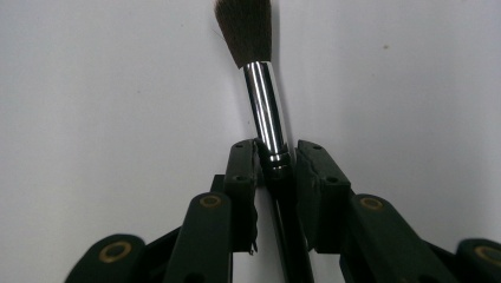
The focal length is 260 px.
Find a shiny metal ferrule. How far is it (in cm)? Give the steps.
Pixel: (258, 70)
Opposite edges: (256, 63), (279, 170)
Size in pixels = √((279 - 256)² + (170 - 63)²) = 109 px
Real size ≈ 3.9 cm
Distance from the camera = focal length · real size / size in pixels = 260 · 3.9 / 109 = 9.3 cm
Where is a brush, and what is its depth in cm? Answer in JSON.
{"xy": [242, 14], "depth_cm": 9.2}
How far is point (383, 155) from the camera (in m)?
0.115
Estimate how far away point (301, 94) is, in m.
0.115
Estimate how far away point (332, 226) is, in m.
0.073
